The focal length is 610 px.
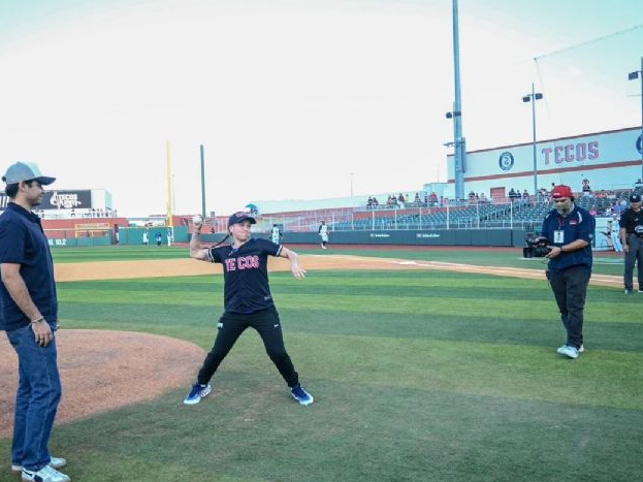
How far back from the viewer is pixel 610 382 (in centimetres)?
604

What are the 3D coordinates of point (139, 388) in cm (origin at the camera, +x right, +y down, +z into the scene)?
(-185, 150, 610)

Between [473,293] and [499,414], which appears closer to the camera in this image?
[499,414]

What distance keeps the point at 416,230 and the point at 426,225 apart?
2.69 feet

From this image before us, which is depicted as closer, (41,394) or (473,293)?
(41,394)

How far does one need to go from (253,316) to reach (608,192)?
117ft

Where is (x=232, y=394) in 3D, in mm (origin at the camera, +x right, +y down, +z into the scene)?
(-858, 1482, 5817)

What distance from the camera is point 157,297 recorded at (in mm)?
13976

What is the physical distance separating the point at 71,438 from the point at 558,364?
5.01 meters

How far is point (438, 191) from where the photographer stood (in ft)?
211

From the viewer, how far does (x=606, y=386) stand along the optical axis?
5.90 metres

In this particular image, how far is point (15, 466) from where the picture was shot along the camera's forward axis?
13.0ft

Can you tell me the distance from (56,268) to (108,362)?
1943 cm

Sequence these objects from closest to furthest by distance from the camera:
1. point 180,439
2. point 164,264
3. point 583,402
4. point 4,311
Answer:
point 4,311 → point 180,439 → point 583,402 → point 164,264

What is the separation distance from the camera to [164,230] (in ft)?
187

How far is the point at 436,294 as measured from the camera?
13071 millimetres

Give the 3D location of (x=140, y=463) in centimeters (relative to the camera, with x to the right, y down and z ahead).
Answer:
(-123, 152, 408)

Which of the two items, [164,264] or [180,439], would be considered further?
[164,264]

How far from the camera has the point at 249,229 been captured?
5.65 metres

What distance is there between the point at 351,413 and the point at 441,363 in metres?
2.02

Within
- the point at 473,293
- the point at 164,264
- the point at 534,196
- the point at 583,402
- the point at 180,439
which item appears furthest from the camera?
the point at 534,196

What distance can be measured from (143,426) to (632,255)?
1105 centimetres

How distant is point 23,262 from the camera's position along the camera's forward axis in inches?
149
